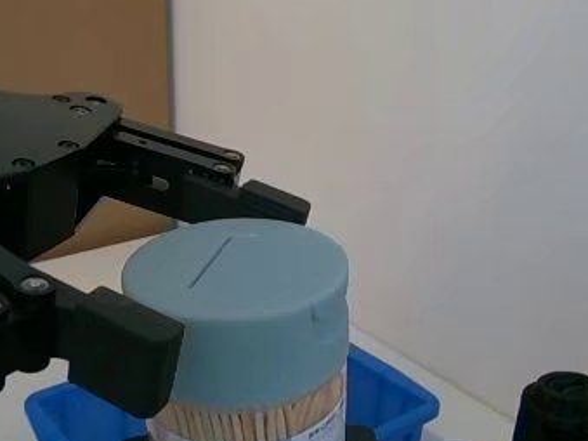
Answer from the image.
Input: Determine whether the surface at (x=174, y=44) or the surface at (x=474, y=238) is closer to the camera. Reply in plain English.
Output: The surface at (x=474, y=238).
